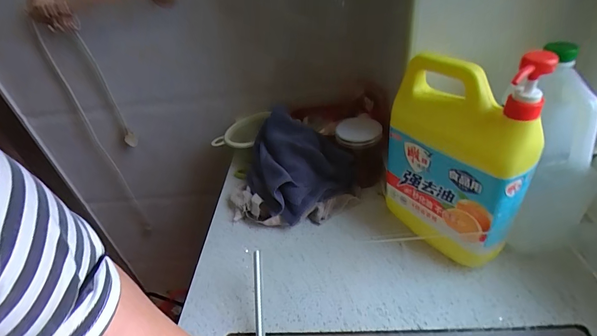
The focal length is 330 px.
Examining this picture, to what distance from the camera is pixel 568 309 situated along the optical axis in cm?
40.5

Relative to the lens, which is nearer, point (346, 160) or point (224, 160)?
point (346, 160)

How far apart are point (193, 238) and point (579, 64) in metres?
0.985

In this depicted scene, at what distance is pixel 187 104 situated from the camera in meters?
0.776

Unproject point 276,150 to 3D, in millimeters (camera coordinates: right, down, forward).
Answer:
(-41, -33, 603)

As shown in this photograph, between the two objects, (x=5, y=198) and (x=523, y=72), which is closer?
(x=5, y=198)

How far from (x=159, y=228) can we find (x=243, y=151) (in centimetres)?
46.0

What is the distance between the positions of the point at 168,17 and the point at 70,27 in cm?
19.2

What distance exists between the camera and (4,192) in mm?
163

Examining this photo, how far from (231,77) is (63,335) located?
1.998ft

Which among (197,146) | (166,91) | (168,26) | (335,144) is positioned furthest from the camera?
(197,146)

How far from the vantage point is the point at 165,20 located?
25.04 inches

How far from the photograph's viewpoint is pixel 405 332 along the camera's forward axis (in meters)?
0.410

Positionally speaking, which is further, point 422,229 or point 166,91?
point 166,91

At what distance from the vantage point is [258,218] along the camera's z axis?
0.578m

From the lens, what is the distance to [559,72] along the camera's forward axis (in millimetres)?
394

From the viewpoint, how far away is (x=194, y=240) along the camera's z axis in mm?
1025

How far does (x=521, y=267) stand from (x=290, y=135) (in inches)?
16.19

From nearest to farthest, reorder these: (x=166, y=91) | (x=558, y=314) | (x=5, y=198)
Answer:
(x=5, y=198)
(x=558, y=314)
(x=166, y=91)

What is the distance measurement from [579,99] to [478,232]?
0.632 feet

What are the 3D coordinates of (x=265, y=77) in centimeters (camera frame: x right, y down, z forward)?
(-9.2, -25.2, 90.9)

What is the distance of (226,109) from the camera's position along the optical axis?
0.781 meters

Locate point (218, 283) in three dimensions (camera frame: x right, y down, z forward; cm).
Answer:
(-12.1, 17.5, 49.4)
